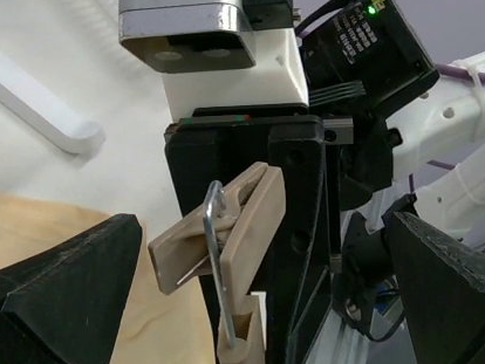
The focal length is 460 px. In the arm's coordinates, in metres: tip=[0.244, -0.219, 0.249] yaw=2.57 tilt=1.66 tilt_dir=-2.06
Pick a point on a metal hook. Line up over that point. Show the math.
Metal hook: at (213, 204)
Going straight down, the gripper lands at: (263, 219)
Offset right in the picture ≈ -0.019 m
Offset up in the picture ≈ -0.005 m (measured in the arm's xy plane; from this camera angle, the point appears above the landing spot)
Picture right, in the arm's axes = (cos(yaw), sin(yaw)) = (cos(2.57), sin(2.57)) = (-0.841, 0.541)
Picture up, in the arm's axes = (-sin(yaw), cos(yaw)) = (-0.541, -0.841)
Move = offset right * picture right + offset up * picture up = -0.019 * (-0.841, 0.541) + (-0.005) * (-0.541, -0.841) = (0.019, -0.006) m
Goal = tip + move = (0.244, -0.219) + (0.019, -0.006) = (0.263, -0.225) m
Length of the move = sqrt(0.019^2 + (-0.006)^2) = 0.01992 m
Lined up to begin with (within 0.02 m)? 0.01992 < 0.02, so yes
